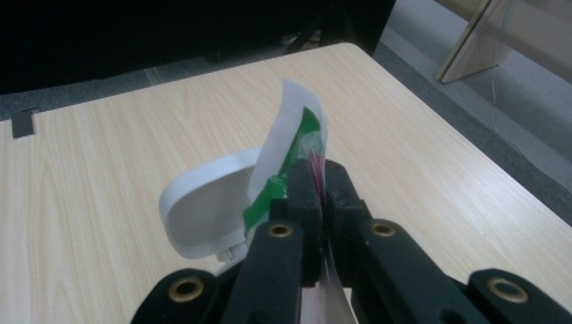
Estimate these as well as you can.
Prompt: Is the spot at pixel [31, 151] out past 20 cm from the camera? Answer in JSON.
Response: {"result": true}

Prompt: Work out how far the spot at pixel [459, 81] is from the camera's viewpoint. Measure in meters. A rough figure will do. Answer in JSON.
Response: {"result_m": 1.62}

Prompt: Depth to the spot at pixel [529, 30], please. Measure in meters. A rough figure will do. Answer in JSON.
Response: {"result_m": 1.23}

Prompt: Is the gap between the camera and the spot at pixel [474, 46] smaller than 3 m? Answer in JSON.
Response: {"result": true}

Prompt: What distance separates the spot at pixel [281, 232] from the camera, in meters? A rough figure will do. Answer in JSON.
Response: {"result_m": 0.07}

